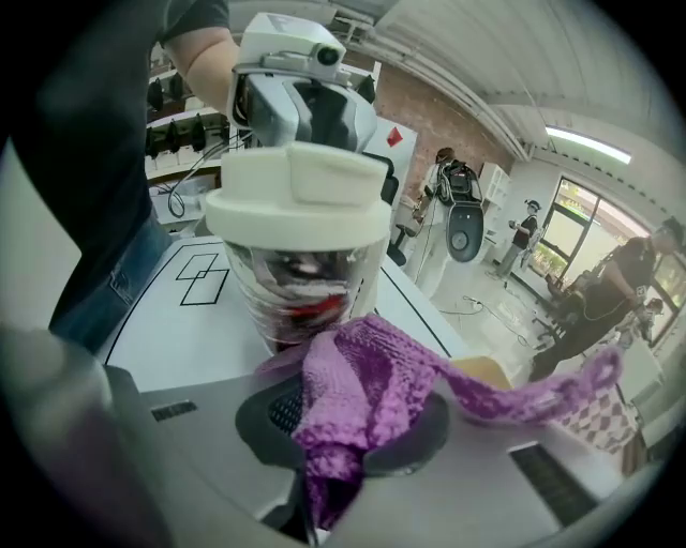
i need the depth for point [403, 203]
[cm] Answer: roughly 223.0 cm
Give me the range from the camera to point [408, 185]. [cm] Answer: roughly 235.6 cm
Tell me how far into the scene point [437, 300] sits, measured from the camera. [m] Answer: roughly 1.769 m
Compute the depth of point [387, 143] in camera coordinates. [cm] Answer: roughly 131.1 cm
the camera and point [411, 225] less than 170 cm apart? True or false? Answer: false
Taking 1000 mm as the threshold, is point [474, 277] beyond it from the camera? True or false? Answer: true
